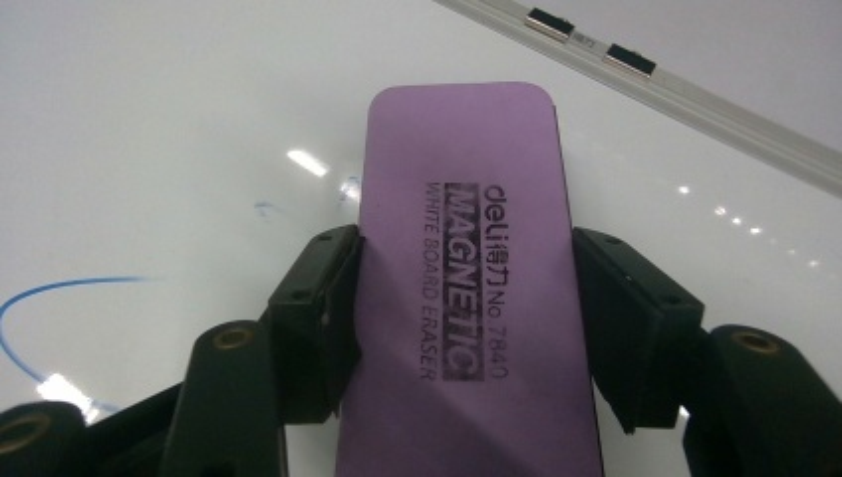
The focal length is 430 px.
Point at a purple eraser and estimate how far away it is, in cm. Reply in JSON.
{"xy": [469, 402], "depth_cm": 7.6}
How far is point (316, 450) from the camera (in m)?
0.10
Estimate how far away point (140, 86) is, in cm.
15.3
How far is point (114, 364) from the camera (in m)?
0.12
